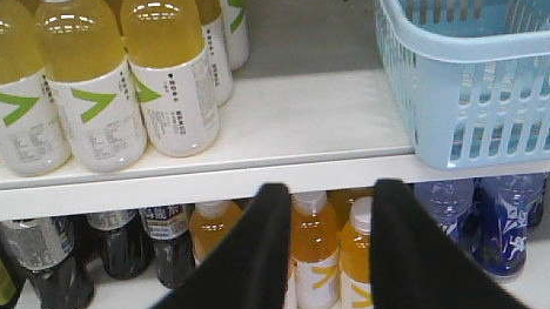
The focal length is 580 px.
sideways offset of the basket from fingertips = 14.4 centimeters right
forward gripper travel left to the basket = 32.6 centimeters
